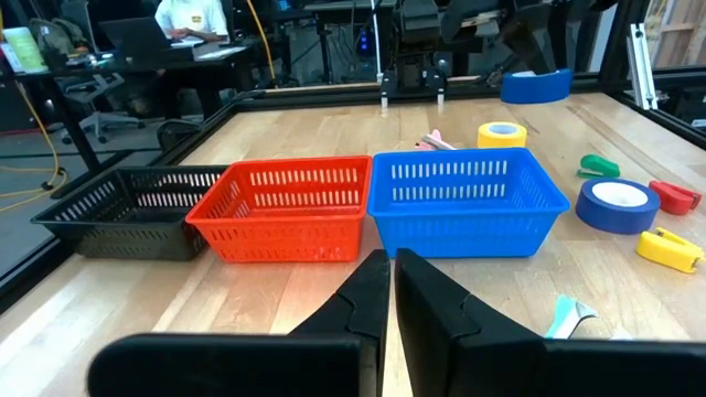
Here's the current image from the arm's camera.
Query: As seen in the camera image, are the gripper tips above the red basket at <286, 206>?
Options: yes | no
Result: no
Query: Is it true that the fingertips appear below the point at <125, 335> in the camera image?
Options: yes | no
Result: no
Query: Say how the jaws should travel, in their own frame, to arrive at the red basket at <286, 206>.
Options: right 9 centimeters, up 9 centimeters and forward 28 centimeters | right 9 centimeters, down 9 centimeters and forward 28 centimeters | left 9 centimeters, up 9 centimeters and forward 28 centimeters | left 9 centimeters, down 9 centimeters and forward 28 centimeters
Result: left 9 centimeters, down 9 centimeters and forward 28 centimeters
